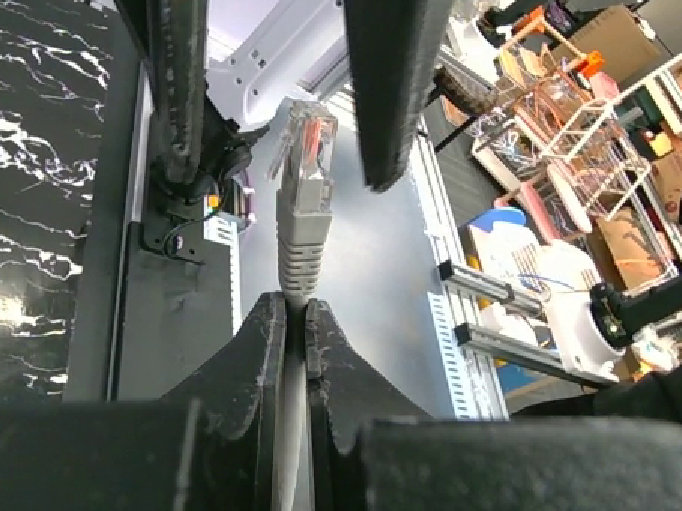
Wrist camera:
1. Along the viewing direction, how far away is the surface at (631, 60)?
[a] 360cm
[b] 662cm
a
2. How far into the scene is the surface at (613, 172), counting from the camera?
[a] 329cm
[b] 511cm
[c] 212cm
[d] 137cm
a
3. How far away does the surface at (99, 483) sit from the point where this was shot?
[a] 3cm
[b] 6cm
a
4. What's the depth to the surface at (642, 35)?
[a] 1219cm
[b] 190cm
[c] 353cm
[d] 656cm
c
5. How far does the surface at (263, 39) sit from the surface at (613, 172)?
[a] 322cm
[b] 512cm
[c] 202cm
a
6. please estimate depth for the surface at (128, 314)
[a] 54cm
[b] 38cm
a
